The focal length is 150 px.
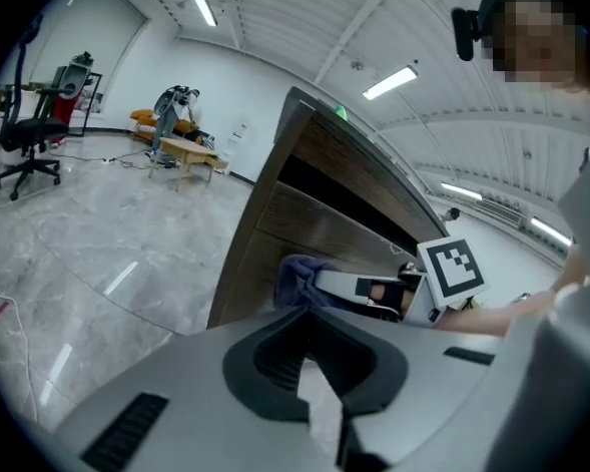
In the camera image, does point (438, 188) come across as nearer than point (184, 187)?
No

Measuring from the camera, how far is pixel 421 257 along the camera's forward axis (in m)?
0.12

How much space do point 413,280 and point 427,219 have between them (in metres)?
0.18

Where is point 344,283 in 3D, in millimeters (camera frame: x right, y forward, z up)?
(55, 161, -53)

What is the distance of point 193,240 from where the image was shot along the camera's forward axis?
0.96m

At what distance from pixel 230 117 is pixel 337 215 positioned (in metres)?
3.86

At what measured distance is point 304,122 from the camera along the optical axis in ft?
0.43

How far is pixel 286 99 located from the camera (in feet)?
0.44

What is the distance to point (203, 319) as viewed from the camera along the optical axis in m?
0.56

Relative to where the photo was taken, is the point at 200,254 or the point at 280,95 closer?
the point at 200,254

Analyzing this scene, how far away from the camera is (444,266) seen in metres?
0.10

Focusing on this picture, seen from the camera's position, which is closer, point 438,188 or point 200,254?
point 200,254

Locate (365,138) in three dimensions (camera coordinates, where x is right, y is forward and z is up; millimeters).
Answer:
(81, 150, 115)

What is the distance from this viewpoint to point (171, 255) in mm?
749

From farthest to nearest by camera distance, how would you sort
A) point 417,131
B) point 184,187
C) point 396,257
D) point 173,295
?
point 417,131 → point 184,187 → point 173,295 → point 396,257

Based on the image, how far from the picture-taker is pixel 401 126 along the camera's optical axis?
236.5 centimetres

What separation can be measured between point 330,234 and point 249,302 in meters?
0.17

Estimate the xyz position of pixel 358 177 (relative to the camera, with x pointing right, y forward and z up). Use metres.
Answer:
(0.077, 0.169, 0.071)

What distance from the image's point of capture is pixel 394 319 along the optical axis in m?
0.13

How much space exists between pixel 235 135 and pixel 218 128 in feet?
1.50

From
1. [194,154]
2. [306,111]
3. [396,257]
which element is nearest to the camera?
[306,111]

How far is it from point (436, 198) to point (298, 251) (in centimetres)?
614.9

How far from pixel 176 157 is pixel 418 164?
18.461 feet
